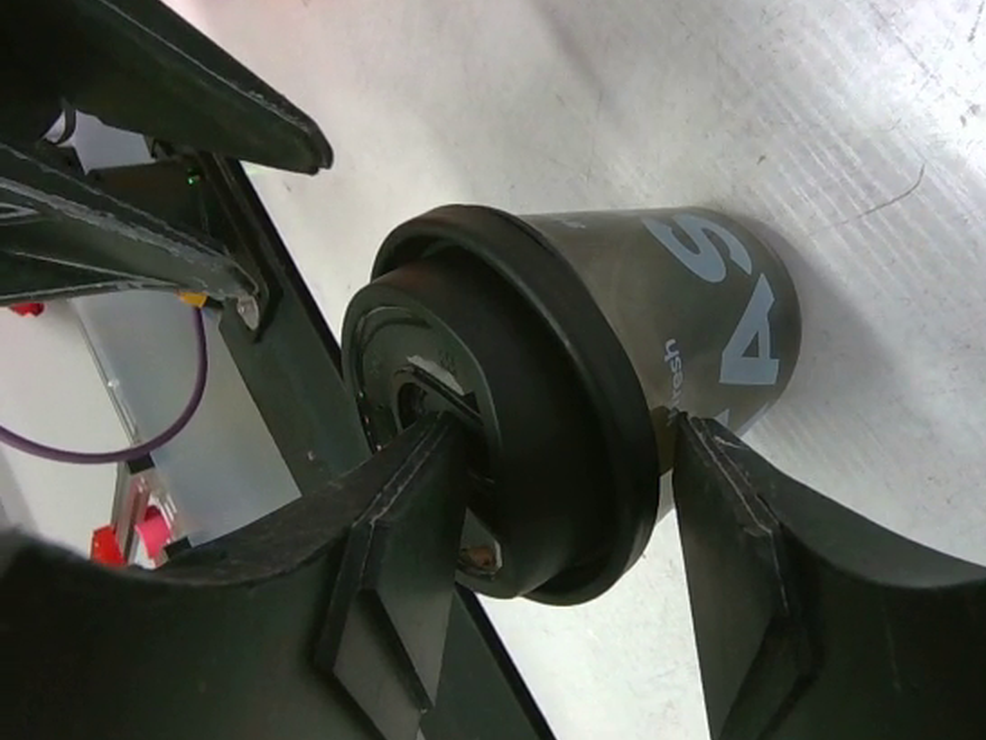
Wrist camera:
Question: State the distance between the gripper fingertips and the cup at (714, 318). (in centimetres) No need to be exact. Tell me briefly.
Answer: Roughly 4 cm.

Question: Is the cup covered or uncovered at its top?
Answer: The cup is covered by a black lid.

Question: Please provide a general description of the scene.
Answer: Dark gripper fingers are positioned around a greyish cup with a black lid and large pale lettering, on a light, scratched surface. On the left, other black mechanical parts are visible, along with a purple cable and some small red and pink items.

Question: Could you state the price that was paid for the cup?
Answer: The price of the cup cannot be determined from this photo.

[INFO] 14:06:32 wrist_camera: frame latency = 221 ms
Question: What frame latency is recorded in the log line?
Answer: 221 ms

